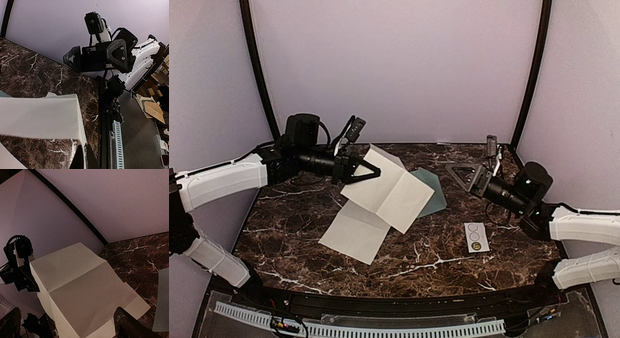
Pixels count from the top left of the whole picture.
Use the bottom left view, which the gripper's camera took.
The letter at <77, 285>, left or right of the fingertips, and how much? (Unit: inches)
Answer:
Right by 0.7 inches.
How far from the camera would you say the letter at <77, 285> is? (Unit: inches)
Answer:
About 7.8 inches.
